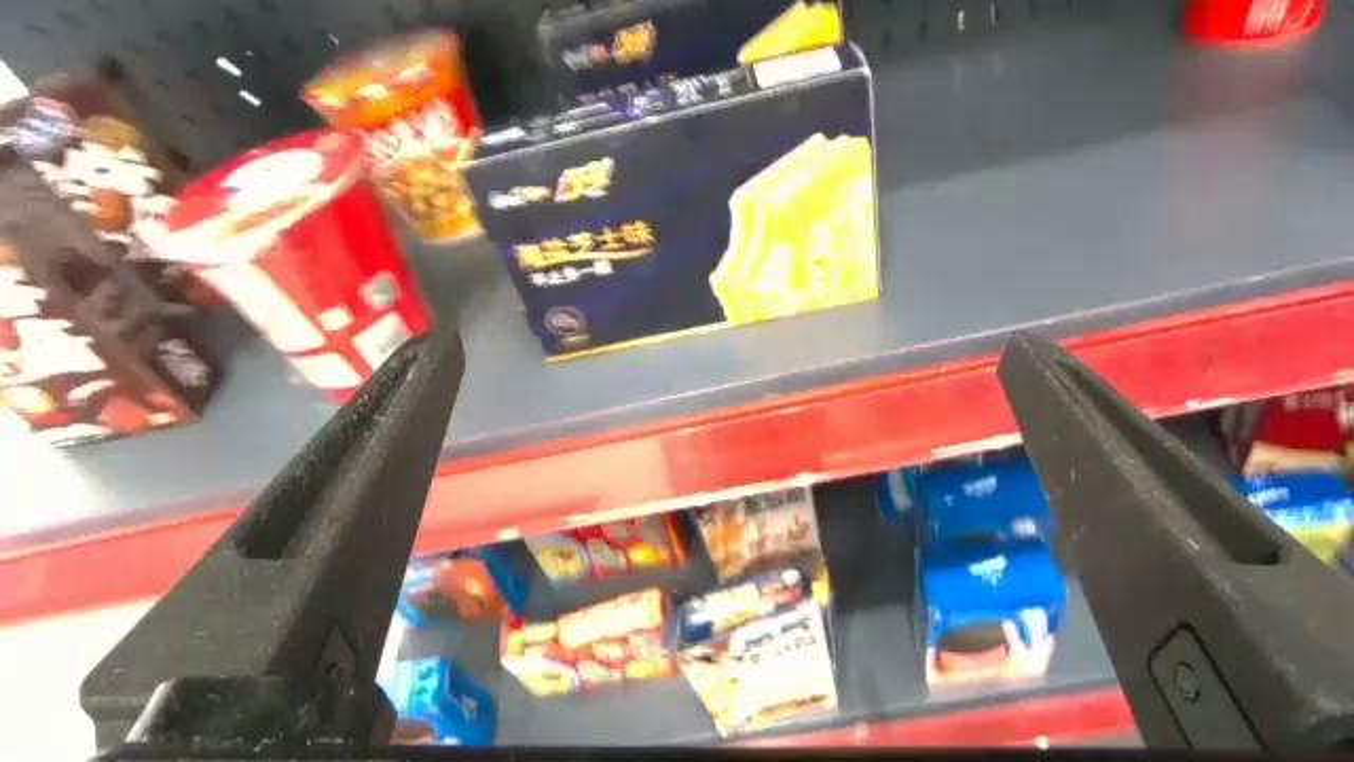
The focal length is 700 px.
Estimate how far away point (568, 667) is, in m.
0.61
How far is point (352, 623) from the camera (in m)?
0.08
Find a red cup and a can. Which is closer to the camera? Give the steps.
Red cup: pixel (280, 229), depth ~ 26.9 cm
Can: pixel (392, 92), depth ~ 37.2 cm
Depths: 26.9 < 37.2
Closer to the camera: red cup
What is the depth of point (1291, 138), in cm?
32.7
